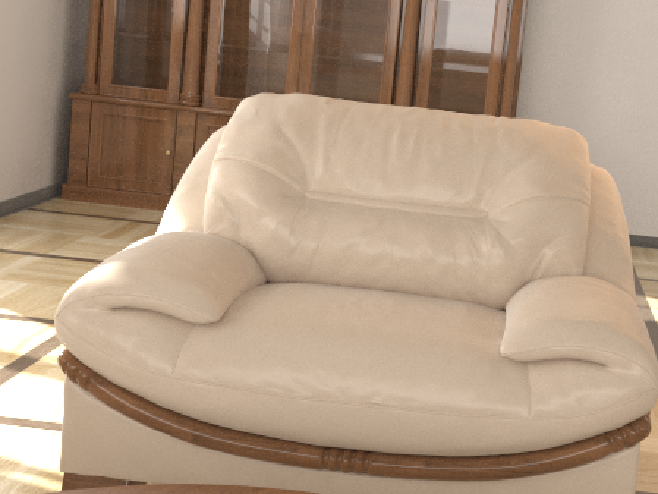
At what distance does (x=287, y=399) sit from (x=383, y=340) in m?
0.23

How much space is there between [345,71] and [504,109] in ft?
2.75

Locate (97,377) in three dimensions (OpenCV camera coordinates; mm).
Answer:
(-490, 278, 2873)

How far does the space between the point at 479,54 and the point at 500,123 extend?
3211mm

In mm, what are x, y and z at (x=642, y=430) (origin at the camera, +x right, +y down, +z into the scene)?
(661, 389, 2698)

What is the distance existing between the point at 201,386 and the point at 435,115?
3.48 feet

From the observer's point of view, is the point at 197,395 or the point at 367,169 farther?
the point at 367,169

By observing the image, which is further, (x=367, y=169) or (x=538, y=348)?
(x=367, y=169)

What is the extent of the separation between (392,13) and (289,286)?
3663mm

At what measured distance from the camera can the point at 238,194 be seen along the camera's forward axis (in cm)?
331

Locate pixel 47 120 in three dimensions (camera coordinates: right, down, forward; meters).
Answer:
(-1.41, -0.64, 6.79)

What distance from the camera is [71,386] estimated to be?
2.90m

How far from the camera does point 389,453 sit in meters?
2.81

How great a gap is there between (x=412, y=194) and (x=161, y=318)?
2.55 feet

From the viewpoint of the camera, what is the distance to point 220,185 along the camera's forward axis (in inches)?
131

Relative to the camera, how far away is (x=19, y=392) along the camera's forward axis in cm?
373

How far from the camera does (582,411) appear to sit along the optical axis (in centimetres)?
268

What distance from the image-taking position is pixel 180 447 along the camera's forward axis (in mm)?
2886

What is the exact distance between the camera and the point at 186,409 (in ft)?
9.28

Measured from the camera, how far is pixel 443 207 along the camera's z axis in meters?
3.29

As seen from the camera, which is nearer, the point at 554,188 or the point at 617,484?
the point at 617,484

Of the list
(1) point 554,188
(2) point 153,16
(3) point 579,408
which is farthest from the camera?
(2) point 153,16

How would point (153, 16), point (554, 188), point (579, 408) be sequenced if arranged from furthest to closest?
point (153, 16)
point (554, 188)
point (579, 408)
